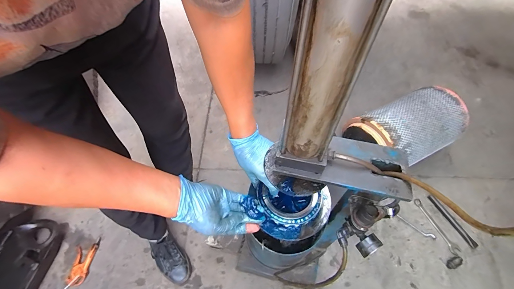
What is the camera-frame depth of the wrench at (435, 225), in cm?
95.2
